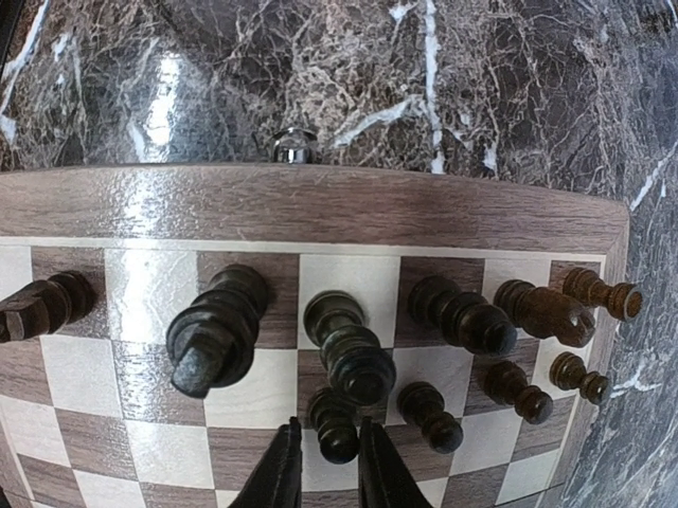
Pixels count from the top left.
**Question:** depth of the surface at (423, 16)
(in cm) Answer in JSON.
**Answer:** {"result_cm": 12.5}

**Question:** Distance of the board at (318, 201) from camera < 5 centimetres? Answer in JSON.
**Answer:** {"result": false}

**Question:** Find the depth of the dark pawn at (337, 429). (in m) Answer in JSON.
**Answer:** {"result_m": 0.087}

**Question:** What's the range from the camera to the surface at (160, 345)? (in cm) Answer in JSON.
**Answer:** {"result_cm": 10.3}

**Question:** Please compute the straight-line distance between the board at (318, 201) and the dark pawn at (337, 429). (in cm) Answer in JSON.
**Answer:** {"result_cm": 6.3}

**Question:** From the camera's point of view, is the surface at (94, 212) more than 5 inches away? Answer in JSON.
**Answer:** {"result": false}

